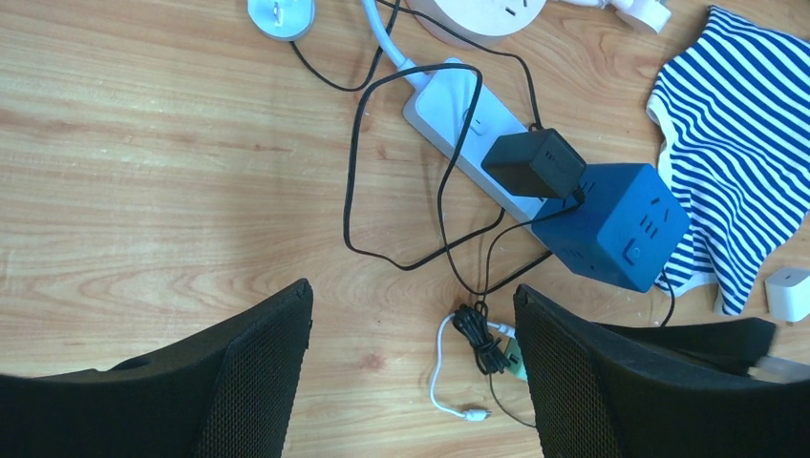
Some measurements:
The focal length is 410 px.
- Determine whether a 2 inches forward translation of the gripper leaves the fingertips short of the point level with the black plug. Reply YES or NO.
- YES.
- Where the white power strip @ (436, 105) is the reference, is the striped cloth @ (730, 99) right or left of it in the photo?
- Right.
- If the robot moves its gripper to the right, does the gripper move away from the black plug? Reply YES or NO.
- NO.
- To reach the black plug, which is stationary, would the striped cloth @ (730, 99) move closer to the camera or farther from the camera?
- Closer.
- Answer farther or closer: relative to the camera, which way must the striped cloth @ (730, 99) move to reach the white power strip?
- Closer.
